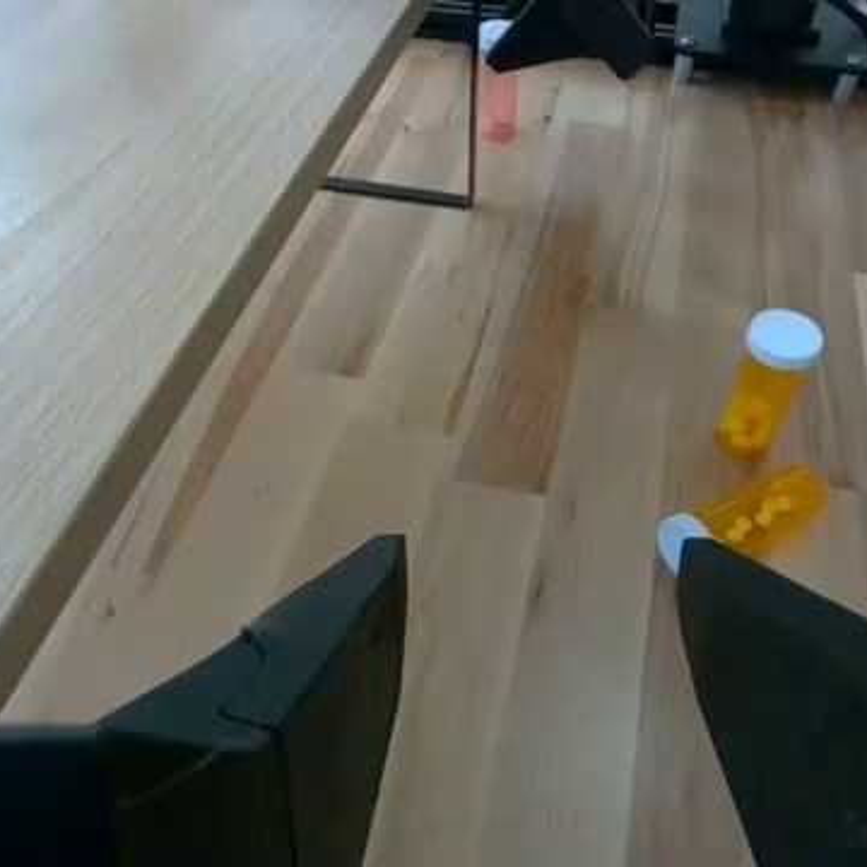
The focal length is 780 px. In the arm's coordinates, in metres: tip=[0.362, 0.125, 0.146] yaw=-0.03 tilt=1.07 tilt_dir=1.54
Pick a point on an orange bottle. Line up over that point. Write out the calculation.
Orange bottle: pixel (783, 338)
Going straight down, the gripper lands at: (522, 862)
Gap right in the image ≈ 0.099 m
Gap up in the image ≈ 0.160 m
Image right, in the arm's axes = (cos(yaw), sin(yaw)) = (cos(-0.03), sin(-0.03)) = (1.000, -0.030)
Image up, in the arm's axes = (-sin(yaw), cos(yaw)) = (0.030, 1.000)
Move = gap right × image right + gap up × image up = 0.099 × (1.000, -0.030) + 0.160 × (0.030, 1.000) = (0.104, 0.157) m
New position = tip + move = (0.362, 0.125) + (0.104, 0.157) = (0.466, 0.282) m
Length of the move = √(0.104² + 0.157²) = 0.188 m
Lined up already (within 0.02 m)? 0.188 ≥ 0.02, so no
